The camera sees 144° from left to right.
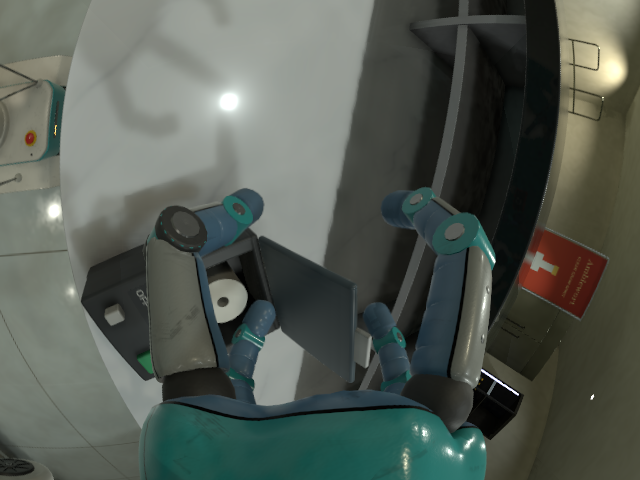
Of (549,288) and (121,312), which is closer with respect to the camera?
(121,312)

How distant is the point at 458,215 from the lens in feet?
0.21

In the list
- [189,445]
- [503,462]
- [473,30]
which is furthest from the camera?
[503,462]

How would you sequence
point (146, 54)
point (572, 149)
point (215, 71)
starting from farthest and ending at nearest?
point (572, 149), point (215, 71), point (146, 54)

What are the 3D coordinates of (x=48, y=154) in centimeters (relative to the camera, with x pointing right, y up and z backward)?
(-80.8, 25.4, -41.4)

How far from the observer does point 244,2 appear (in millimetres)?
170

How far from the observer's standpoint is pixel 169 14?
0.14 metres

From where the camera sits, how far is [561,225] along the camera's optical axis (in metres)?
5.39

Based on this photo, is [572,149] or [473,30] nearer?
[473,30]

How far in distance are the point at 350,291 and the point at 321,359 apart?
0.11m

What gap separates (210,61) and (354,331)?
0.26 metres

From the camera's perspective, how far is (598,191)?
165.83 inches

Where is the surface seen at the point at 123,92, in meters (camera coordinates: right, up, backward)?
(-0.172, 0.129, -0.149)

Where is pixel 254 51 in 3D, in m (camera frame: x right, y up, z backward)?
(-0.066, 0.191, -0.203)

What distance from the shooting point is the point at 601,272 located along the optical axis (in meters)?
1.80

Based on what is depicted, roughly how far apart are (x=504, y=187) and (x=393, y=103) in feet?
0.90

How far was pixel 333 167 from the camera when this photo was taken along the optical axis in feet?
1.05

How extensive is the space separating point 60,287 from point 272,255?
119.0 centimetres

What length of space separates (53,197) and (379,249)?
3.708 feet

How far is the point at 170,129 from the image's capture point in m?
0.19

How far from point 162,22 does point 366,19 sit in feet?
0.84

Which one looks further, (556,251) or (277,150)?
(556,251)

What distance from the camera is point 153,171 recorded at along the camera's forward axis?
197 mm
